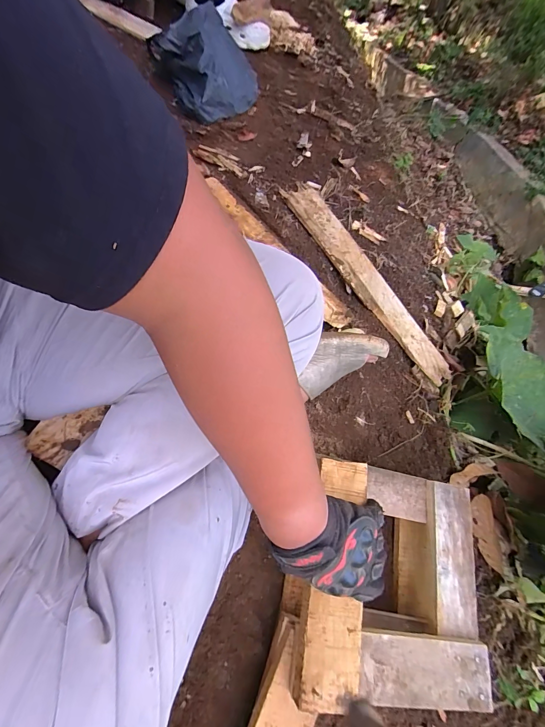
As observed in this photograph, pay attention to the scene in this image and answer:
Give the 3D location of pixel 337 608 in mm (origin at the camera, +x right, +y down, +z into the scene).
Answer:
(70, 262, 355)

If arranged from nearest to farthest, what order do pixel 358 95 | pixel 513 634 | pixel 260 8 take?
pixel 513 634 < pixel 260 8 < pixel 358 95

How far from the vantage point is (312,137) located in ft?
3.220

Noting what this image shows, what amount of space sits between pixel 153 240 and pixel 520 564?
799mm

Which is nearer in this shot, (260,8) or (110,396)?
(110,396)

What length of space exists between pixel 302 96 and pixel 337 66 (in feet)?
1.192

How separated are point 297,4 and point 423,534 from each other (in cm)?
202.7

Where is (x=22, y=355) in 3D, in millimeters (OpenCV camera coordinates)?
(-248, -8, 328)

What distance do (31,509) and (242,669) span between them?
1.015ft

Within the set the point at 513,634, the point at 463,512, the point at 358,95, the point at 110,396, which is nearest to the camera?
the point at 110,396

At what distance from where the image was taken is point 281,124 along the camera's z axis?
914 mm

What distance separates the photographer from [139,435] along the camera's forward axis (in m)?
0.345

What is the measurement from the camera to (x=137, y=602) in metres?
0.283

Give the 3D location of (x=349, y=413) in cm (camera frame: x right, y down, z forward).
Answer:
(13.5, 8.7, 58.0)

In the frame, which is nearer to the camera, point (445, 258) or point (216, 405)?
point (216, 405)

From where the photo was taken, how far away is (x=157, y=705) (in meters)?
0.264

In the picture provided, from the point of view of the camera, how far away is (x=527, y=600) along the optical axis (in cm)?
60.4

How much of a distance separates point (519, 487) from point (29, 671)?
73.8 centimetres

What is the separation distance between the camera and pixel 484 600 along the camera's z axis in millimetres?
576

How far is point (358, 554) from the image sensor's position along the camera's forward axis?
1.074 ft

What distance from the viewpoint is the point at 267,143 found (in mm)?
867

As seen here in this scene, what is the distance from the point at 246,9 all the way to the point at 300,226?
0.826 m

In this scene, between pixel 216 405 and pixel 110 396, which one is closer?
pixel 216 405
